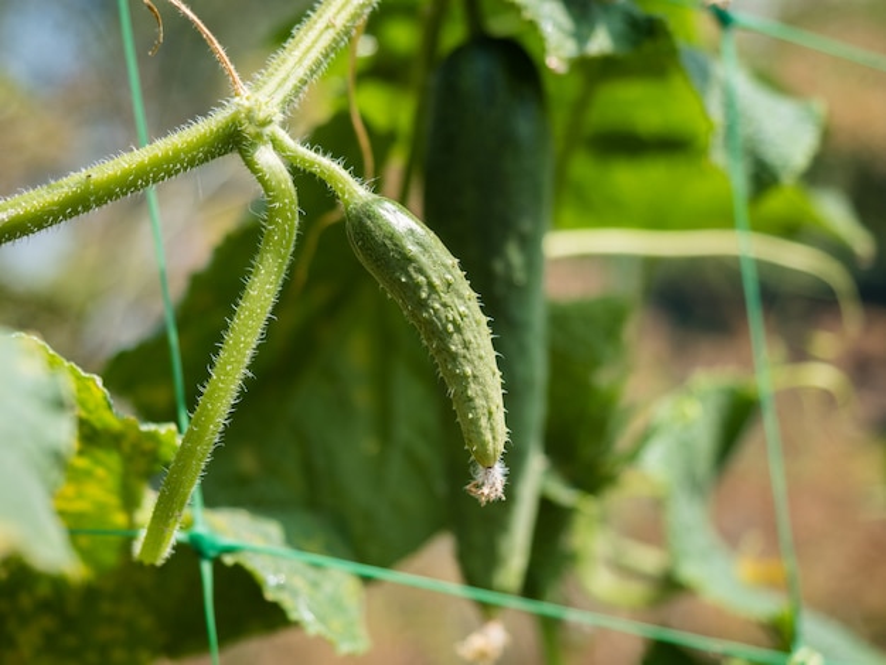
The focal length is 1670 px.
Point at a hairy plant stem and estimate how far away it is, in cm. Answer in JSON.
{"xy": [231, 350], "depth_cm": 34.3}
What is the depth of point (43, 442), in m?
0.261
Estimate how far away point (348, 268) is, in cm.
48.9
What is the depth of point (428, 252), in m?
0.343
